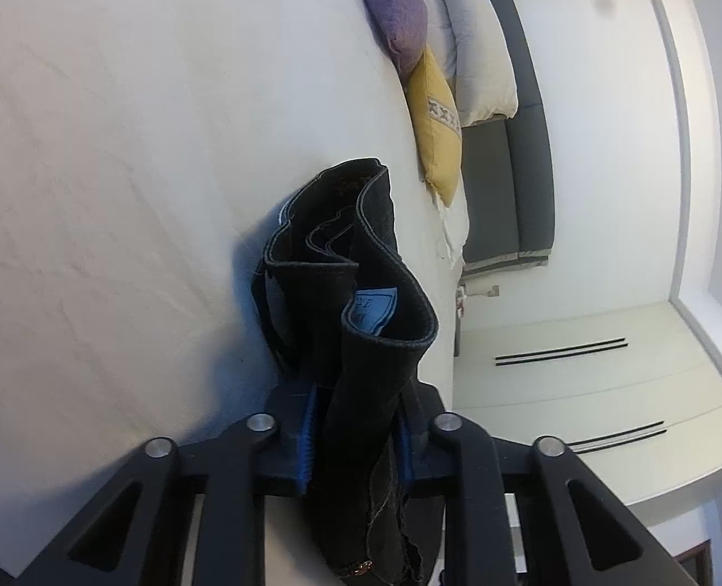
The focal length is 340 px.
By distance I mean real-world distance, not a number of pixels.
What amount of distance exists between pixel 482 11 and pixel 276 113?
138.6 cm

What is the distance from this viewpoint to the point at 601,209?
1821 millimetres

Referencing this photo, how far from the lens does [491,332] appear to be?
242.3cm

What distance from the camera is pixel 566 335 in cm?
215.0

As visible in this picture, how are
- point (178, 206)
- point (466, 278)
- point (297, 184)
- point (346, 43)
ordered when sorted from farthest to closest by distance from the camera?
point (466, 278) → point (346, 43) → point (297, 184) → point (178, 206)

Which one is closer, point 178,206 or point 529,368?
point 178,206

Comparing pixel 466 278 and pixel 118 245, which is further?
pixel 466 278

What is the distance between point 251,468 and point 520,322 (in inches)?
104.53

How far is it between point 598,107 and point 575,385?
174.7cm

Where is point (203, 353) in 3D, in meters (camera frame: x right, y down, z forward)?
(-0.058, 0.023, 0.114)

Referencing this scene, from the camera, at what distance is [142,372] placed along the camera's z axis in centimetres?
8.7

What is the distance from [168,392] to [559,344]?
2509 mm

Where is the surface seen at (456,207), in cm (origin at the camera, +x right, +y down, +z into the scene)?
(47.3, -41.5, 159.5)

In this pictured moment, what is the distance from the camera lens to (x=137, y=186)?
0.088 metres

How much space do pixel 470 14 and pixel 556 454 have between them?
4.862ft

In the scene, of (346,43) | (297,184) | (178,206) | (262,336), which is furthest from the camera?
(346,43)

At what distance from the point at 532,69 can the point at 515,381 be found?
6.220 ft

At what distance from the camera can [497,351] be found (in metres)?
2.247

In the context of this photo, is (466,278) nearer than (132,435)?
No

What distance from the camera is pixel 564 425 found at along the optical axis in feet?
5.143

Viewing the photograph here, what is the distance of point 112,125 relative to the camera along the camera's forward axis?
0.075 metres

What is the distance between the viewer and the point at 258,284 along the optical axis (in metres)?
0.150

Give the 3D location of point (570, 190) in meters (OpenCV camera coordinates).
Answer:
(1.362, -0.640, 1.834)
